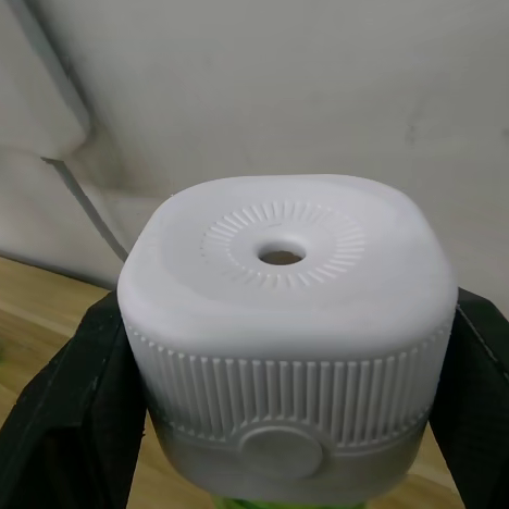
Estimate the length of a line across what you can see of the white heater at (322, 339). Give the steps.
True size ≈ 4.9 cm
Endpoints: (128, 339), (448, 339)
Apparent size = 448 - 128 = 320 px
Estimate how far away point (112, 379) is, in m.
0.065
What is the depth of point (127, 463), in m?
0.070
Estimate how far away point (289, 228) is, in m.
0.083
